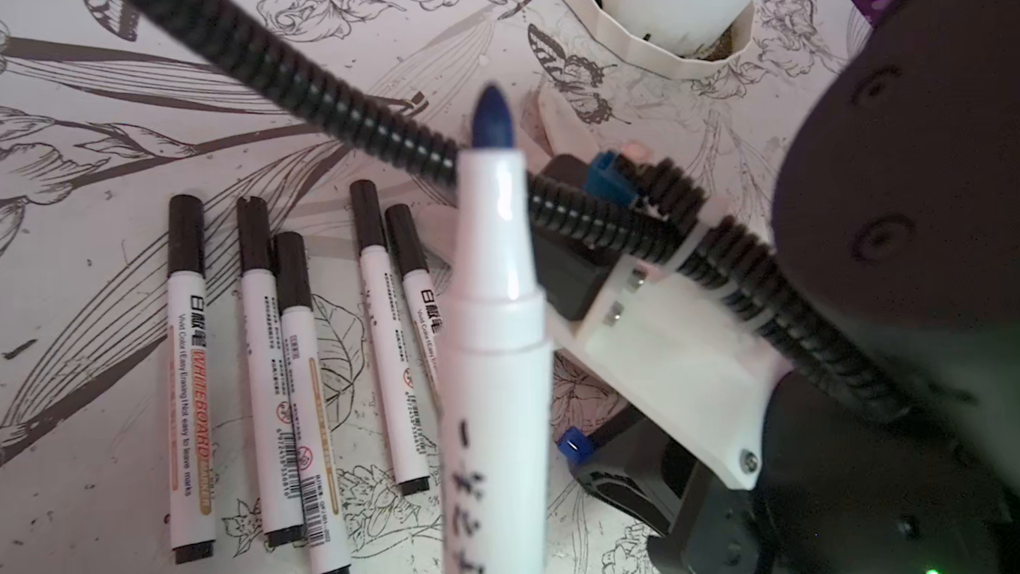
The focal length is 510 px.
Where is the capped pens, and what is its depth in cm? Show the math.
Position in the image: (280, 386)
Edges: (248, 198), (285, 543)
Apparent size = sqrt((285 - 248)^2 + (543 - 198)^2) = 347 px
True size: about 13.6 cm
Depth = focal length * true size / apparent size = 510 * 13.6 / 347 = 20.0 cm
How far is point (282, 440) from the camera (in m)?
0.196
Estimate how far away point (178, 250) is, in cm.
20.7
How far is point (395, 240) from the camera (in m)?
0.243
